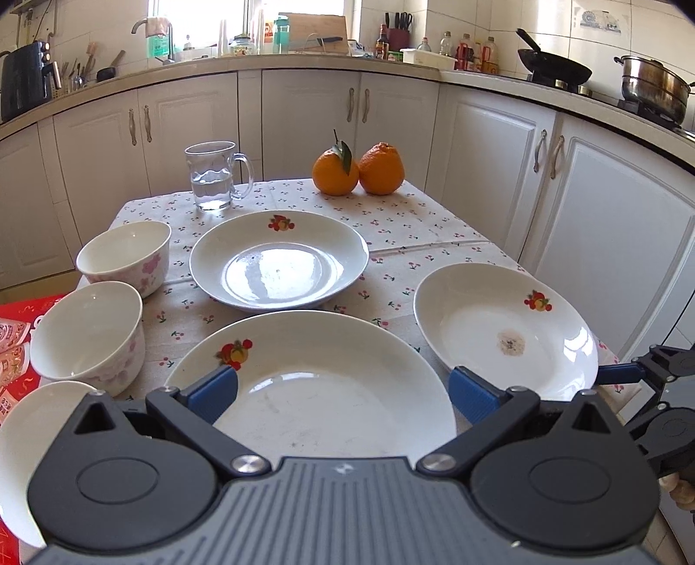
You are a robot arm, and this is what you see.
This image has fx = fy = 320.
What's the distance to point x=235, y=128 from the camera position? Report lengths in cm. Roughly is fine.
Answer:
I'd say 104 cm.
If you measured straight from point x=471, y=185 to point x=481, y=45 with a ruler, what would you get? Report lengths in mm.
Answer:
Somewhere around 916 mm.
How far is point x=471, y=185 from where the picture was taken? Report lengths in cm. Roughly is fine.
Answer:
117 cm, roughly.
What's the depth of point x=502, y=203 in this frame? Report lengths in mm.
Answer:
Roughly 1030 mm.
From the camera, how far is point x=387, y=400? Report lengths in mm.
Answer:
212 mm from the camera.
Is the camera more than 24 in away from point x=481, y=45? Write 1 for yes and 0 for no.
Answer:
1
